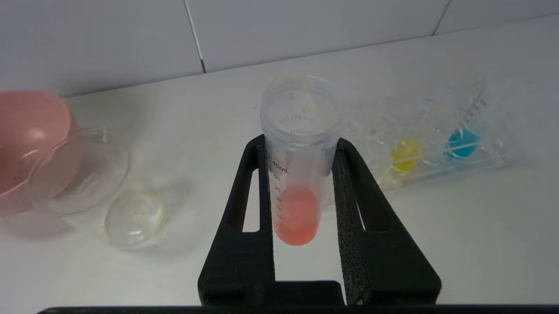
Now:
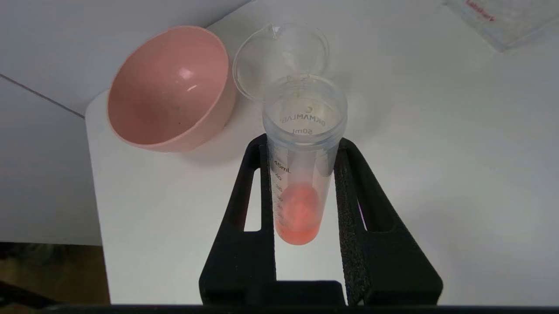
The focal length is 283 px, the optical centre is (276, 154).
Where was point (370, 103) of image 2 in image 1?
[200, 220]
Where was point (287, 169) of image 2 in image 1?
moved
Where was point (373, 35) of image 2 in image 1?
[232, 156]
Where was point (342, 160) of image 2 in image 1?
on the gripper
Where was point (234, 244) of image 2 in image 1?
on the gripper
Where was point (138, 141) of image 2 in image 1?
out of view
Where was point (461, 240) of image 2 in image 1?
out of view
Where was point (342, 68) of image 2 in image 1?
[193, 177]
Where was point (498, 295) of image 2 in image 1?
out of view
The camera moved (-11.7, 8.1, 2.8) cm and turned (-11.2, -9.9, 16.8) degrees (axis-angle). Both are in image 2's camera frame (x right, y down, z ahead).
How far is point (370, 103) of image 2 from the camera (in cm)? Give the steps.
Match in image 1: (200, 220)
Lens distortion: small
Without the rotation = (200, 220) rotated by (11.2, 9.9, -16.8) degrees = (265, 174)
Shift in x = 265 - 370 = -105 px
Pixels from centre = 265 - 276 = -11 px
Depth = (focal length · move right - pixels from centre · move ahead) / shift = (283 · (-11.7) - (-11) · 2.8) / (-105) = (-3311.1 - (-30.8)) / (-105) = -3280.3 / (-105) = 31.2 cm
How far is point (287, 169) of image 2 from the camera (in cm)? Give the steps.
Match in image 1: it moved, so can't triangulate
Estimated depth ≈ 11.4 cm
